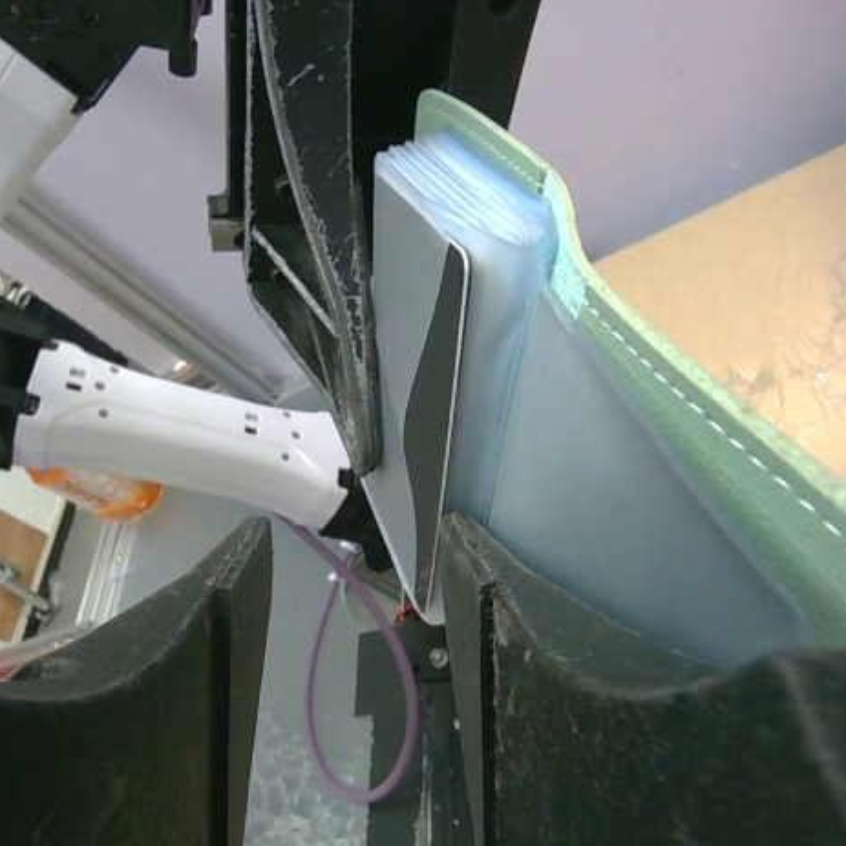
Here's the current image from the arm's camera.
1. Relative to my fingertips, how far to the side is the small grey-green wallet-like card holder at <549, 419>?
That's 31 mm right.
